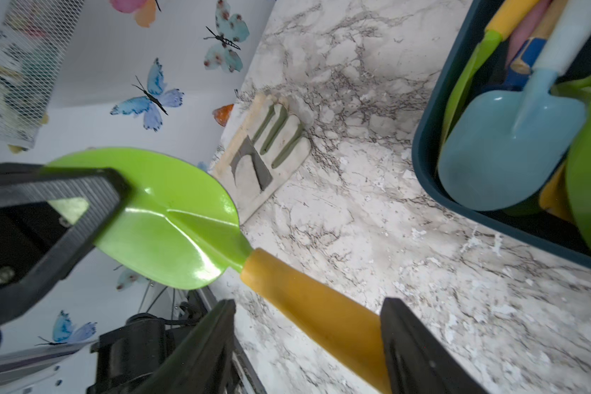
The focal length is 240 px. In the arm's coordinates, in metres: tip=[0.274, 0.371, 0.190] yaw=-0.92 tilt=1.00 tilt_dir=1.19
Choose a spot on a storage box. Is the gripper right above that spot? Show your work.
Storage box: at (425, 153)
Going straight down, the gripper lands at: (307, 315)
Gap right in the picture ~ 0.032 m
Gap up in the picture ~ 0.106 m
Picture right, in the arm's axes = (cos(yaw), sin(yaw)) = (cos(-0.92), sin(-0.92)) = (0.606, -0.796)
Picture up, in the arm's axes = (-sin(yaw), cos(yaw)) = (0.796, 0.606)
Move = gap right * picture right + gap up * picture up = 0.032 * (0.606, -0.796) + 0.106 * (0.796, 0.606) = (0.104, 0.039) m
Goal = tip + move = (0.274, 0.371) + (0.104, 0.039) = (0.378, 0.410) m
Length of the move = sqrt(0.104**2 + 0.039**2) = 0.111 m
Lined up (within 0.02 m)? 0.111 >= 0.02, so no
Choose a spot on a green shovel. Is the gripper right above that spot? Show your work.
Green shovel: at (181, 223)
Going straight down, the gripper lands at: (307, 315)
Gap right in the picture ~ -0.057 m
Gap up in the picture ~ 0.036 m
Picture right, in the arm's axes = (cos(yaw), sin(yaw)) = (cos(-0.92), sin(-0.92)) = (0.606, -0.796)
Picture up, in the arm's axes = (-sin(yaw), cos(yaw)) = (0.796, 0.606)
Move = gap right * picture right + gap up * picture up = -0.057 * (0.606, -0.796) + 0.036 * (0.796, 0.606) = (-0.006, 0.067) m
Goal = tip + move = (0.274, 0.371) + (-0.006, 0.067) = (0.268, 0.438) m
Length of the move = sqrt((-0.006)**2 + 0.067**2) = 0.067 m
Lined up (within 0.02 m)? 0.067 >= 0.02, so no
